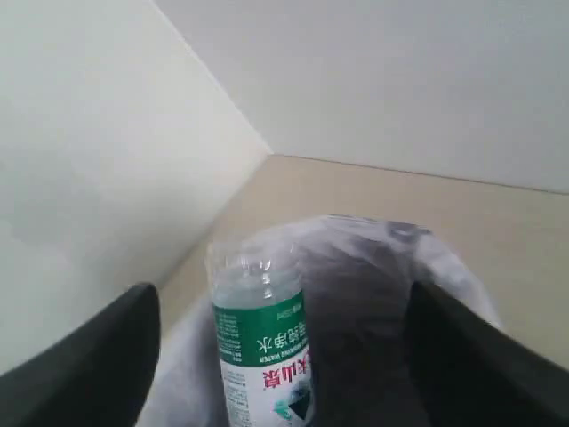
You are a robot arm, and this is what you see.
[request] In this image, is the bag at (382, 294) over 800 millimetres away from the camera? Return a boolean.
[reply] false
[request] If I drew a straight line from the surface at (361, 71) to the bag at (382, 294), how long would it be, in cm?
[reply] 30.0
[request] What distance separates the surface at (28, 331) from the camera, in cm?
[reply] 67.2
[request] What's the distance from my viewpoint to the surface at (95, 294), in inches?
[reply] 29.0
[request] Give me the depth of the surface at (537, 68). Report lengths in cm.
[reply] 39.9
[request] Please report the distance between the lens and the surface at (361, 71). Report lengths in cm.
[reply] 53.9
